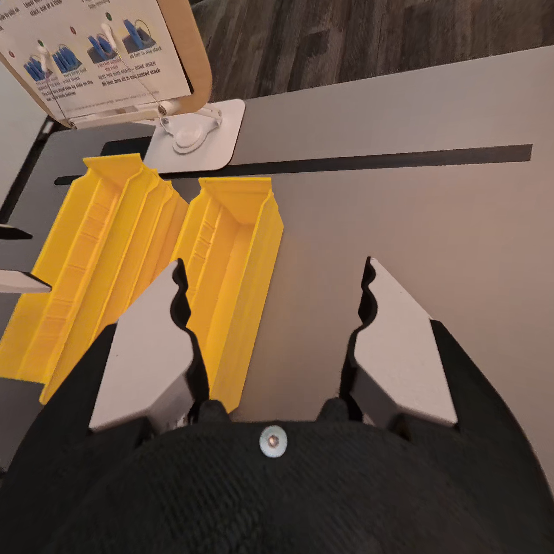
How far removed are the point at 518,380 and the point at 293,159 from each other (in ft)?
1.320

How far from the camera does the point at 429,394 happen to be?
6.3 centimetres

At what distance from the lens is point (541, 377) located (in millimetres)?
235

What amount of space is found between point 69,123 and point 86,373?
0.500m

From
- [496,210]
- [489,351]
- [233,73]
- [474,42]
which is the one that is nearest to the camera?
[489,351]

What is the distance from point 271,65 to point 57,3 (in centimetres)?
170.7

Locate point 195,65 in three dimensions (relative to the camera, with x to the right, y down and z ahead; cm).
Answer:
(-9.9, -25.4, 28.4)

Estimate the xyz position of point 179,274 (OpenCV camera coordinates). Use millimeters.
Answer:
(-49, -1, 119)

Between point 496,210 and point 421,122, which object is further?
point 421,122

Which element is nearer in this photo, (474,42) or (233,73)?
(474,42)

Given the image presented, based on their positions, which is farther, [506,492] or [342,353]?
[342,353]

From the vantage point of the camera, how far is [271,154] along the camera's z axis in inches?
16.56

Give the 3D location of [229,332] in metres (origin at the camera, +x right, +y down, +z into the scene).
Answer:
(-0.050, 0.058, 0.251)

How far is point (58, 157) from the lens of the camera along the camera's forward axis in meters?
0.656

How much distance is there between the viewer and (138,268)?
302mm

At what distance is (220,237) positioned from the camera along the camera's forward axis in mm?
359

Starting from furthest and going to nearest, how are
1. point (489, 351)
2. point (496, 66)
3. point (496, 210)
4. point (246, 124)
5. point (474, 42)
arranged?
point (474, 42) → point (246, 124) → point (496, 66) → point (496, 210) → point (489, 351)

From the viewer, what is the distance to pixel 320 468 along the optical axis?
0.153 feet

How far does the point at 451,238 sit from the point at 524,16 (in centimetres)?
166.4

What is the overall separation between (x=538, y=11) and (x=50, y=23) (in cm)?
187.2

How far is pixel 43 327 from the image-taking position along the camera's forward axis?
29.9 cm

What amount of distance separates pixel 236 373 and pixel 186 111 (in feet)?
1.169

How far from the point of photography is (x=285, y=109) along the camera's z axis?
44.0 cm
